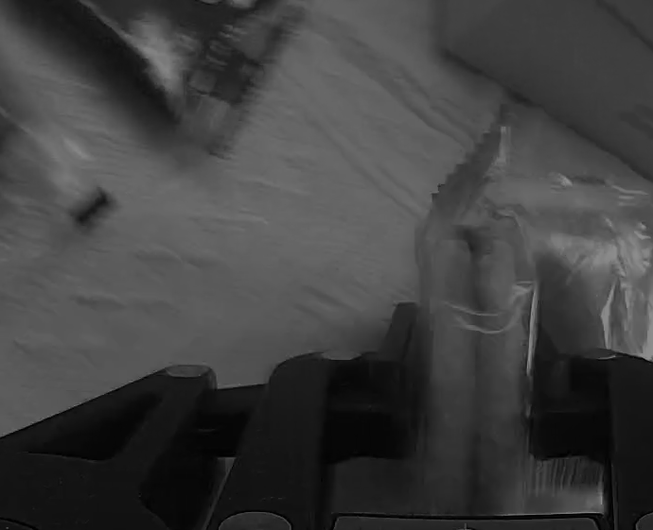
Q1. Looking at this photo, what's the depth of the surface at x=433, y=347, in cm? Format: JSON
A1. {"result_cm": 11.8}

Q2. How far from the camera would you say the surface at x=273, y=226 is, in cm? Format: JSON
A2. {"result_cm": 18.2}

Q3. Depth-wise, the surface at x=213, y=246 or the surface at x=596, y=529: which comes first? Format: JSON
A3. {"result": "surface at x=596, y=529"}

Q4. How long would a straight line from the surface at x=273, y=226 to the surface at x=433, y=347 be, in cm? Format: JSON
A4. {"result_cm": 7.6}

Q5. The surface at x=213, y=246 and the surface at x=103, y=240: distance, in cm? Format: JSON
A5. {"result_cm": 2.8}

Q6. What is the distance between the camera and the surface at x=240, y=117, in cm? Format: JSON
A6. {"result_cm": 18.0}

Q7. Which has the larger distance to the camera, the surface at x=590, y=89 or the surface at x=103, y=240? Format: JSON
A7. {"result": "surface at x=590, y=89"}

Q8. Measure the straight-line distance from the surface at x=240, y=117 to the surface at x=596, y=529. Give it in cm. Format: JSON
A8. {"result_cm": 14.2}

